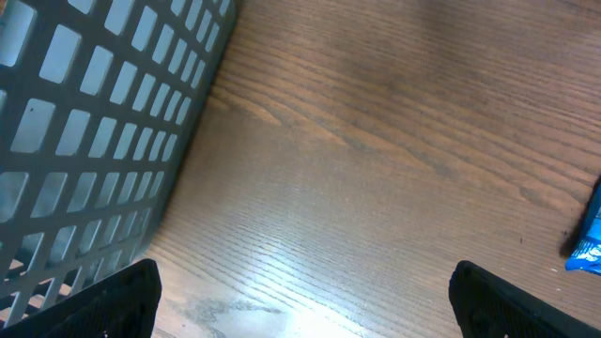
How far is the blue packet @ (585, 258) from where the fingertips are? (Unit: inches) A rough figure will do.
12 in
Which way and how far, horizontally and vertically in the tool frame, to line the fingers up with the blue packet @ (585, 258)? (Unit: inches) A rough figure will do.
10 in right, 5 in down
